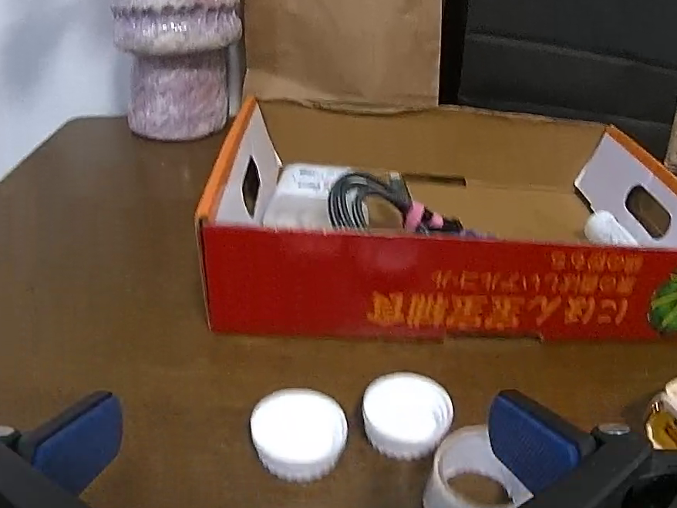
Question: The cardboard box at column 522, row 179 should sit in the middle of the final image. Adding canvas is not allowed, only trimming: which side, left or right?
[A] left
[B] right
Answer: A

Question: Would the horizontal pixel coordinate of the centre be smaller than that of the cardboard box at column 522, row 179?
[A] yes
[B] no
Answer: A

